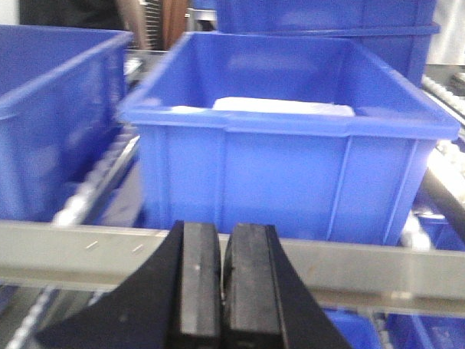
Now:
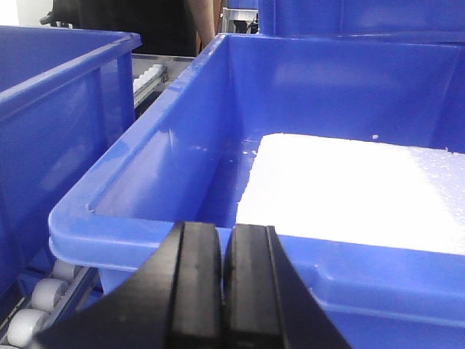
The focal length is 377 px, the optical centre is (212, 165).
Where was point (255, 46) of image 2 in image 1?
[213, 40]
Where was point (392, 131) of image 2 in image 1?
[308, 99]
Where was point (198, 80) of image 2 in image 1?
[176, 60]
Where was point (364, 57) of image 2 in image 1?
[286, 47]
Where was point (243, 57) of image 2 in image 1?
[205, 48]
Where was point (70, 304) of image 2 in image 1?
[104, 193]
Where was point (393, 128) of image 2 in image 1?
[309, 97]
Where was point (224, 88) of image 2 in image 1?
[192, 69]
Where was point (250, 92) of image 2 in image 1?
[210, 73]
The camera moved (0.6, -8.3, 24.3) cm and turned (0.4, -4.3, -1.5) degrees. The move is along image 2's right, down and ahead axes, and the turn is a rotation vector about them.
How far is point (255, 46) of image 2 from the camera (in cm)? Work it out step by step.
Match in image 1: (213, 40)
Lens distortion: small
Corrected for the turn = (213, 40) rotated by (-0.4, 4.3, 1.5) degrees = (245, 43)
Disparity in x = 245 - 255 = -10 px
Pixels from centre = 245 - 212 = 33 px
Depth = (focal length * move right - pixels from centre * move ahead) / disparity = (377 * 0.6 - 33 * 24.3) / (-10) = (226.2 - 801.9) / (-10) = -575.7 / (-10) = 57.6 cm
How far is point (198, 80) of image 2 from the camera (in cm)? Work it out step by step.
Match in image 1: (176, 60)
Lens distortion: small
Corrected for the turn = (176, 60) rotated by (-0.4, 4.3, 1.5) degrees = (207, 63)
Disparity in y = 63 - 80 = -17 px
Pixels from centre = 63 - 165 = -102 px
Depth = (focal length * move down - pixels from centre * move ahead) / disparity = (377 * (-8.3) - (-102) * 24.3) / (-17) = (-3129.1 - (-2478.6)) / (-17) = -650.5 / (-17) = 38.3 cm
